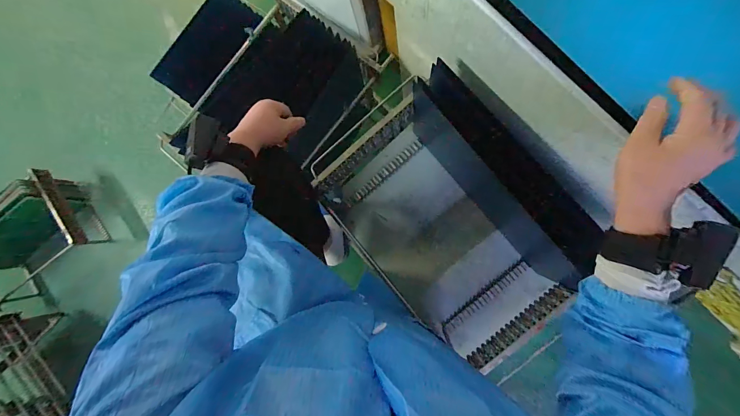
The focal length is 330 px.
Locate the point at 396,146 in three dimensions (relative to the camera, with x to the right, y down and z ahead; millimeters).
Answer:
(79, -180, 966)

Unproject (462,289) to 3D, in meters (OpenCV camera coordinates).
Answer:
(0.262, 0.231, 0.936)

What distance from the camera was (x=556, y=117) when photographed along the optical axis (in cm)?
52.6

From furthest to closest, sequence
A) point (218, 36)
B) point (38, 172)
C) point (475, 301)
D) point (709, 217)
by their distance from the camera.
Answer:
1. point (38, 172)
2. point (218, 36)
3. point (475, 301)
4. point (709, 217)

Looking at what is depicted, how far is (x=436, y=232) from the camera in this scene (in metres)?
0.97

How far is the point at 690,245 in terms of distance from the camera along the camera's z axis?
343 millimetres

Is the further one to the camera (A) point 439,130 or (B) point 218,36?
(B) point 218,36

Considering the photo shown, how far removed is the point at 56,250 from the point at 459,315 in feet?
6.39

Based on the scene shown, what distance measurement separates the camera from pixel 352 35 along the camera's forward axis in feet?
4.40

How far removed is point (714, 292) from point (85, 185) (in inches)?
93.10

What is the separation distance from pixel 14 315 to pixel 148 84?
4.261ft

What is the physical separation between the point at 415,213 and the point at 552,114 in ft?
1.66

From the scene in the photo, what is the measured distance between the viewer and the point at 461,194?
0.96 m

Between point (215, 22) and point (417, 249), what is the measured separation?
115.9 cm

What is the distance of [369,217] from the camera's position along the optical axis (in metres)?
0.97

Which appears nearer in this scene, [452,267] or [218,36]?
[452,267]

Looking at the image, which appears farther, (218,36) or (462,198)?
(218,36)

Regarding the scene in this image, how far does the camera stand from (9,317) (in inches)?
56.56

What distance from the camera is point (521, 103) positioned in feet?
1.90

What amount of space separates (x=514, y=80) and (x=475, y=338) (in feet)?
2.13

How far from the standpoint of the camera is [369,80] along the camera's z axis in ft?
3.12

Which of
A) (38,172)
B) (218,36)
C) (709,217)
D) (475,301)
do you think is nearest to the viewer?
(709,217)

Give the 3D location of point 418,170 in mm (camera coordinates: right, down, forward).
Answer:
(143, -110, 971)
